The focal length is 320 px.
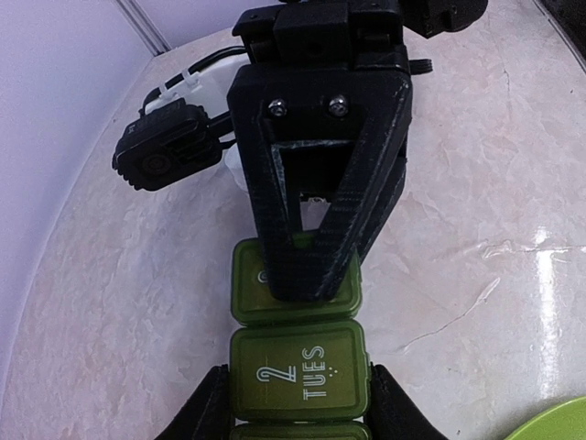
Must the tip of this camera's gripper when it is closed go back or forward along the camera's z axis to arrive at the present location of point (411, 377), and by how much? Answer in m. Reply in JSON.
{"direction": "forward", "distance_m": 0.073}

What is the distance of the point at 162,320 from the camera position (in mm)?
251

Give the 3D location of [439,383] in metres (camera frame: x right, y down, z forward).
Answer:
(0.085, 0.095, 0.159)

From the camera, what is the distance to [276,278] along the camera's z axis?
3.62 inches

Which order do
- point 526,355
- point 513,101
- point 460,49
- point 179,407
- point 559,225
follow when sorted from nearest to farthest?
point 526,355 → point 559,225 → point 179,407 → point 513,101 → point 460,49

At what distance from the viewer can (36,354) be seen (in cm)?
29.6

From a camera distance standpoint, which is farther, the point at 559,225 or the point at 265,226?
the point at 559,225

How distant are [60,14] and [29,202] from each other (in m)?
0.357

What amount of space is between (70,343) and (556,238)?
454 millimetres

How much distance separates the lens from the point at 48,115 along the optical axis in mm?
423

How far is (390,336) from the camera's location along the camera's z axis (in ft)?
0.603

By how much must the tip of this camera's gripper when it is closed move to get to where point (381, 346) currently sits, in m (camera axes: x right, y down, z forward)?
(0.052, 0.026, 0.089)

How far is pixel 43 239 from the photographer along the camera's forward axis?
0.422 meters

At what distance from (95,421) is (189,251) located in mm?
193

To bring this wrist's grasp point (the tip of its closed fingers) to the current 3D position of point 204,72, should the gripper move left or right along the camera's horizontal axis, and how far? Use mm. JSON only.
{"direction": "left", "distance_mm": 45}

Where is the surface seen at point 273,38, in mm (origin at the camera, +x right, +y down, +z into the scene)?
(-8, -70, 110)

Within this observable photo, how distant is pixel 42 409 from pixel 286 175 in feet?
1.300

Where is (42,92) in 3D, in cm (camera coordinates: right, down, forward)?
(-43.1, -22.0, 40.6)

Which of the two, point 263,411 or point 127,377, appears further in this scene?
point 127,377

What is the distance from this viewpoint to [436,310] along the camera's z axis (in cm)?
18.1

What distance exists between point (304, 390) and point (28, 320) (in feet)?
1.530

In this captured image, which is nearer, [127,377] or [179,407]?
[179,407]

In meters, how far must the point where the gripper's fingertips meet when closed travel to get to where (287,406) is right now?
0.015

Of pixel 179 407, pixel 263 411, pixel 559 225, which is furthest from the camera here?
pixel 179 407

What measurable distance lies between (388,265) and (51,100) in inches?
22.95

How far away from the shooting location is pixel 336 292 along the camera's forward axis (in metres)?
0.091

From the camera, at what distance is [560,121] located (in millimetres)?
202
